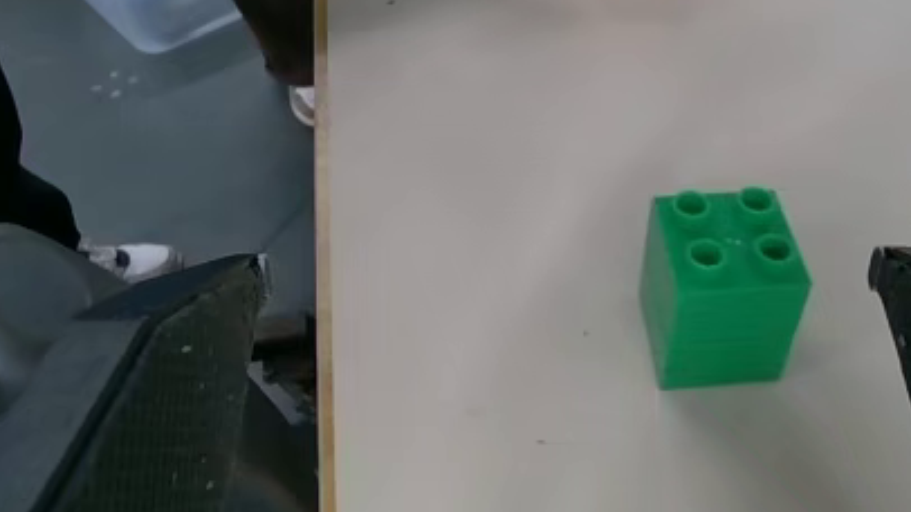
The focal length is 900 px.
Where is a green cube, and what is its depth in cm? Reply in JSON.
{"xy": [723, 288], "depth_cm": 19.8}
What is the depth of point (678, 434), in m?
0.215
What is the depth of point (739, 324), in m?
0.206
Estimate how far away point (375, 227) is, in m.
0.263
